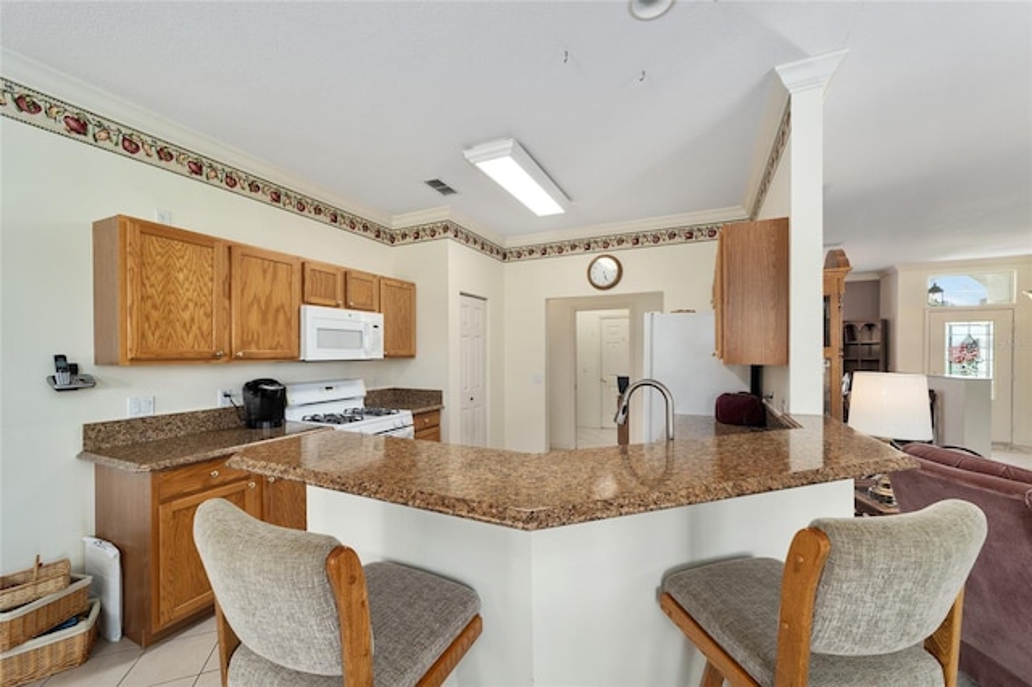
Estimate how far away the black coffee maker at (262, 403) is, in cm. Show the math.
Endpoints: (264, 378), (264, 429)
Real size ≈ 32.8 cm
Size in the image = 429 - 378 = 51 px
Focal length ≈ 420 px
Depth = focal length · real size / size in the image = 420 · 32.8 / 51 = 270.1 cm
